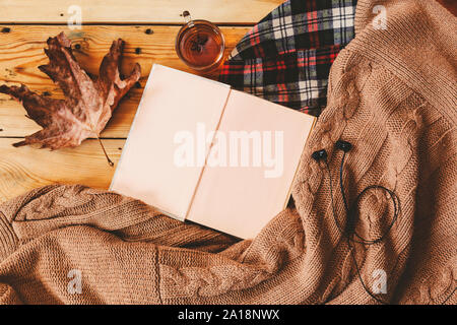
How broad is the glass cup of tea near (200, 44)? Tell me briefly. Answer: Roughly 77 mm.
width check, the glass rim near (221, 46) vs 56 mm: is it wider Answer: Yes
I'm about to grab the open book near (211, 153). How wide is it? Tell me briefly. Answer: Maybe 264 mm.
